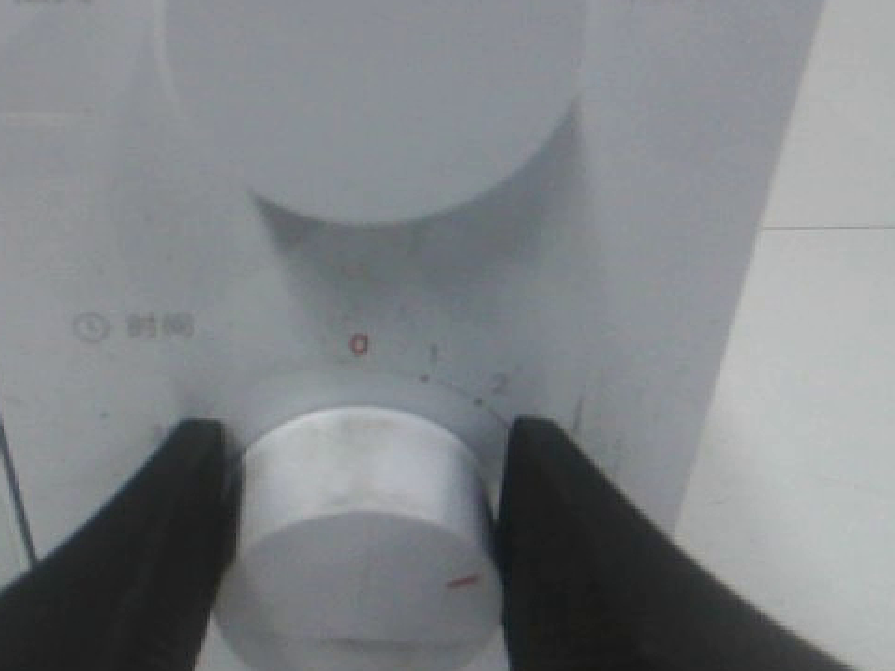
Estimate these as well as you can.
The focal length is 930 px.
Question: Which way and how far, on each of its three axes, should the hand travel to reach the larger white knob at <373, 19>?
a: 0.0 centimetres right, 6.2 centimetres up, 2.4 centimetres back b: 0.0 centimetres right, 6.2 centimetres down, 2.4 centimetres back
Answer: a

Question: My hand camera: how far up or down to the smaller silvery knob at <360, 567> from my aim?
Answer: 0.3 centimetres down

